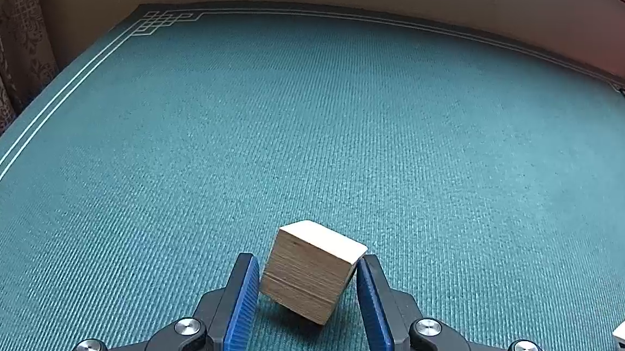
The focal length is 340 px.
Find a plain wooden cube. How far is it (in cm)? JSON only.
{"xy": [309, 267], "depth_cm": 11.5}
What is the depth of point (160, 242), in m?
0.15
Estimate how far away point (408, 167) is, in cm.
18.9
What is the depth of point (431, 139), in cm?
20.7
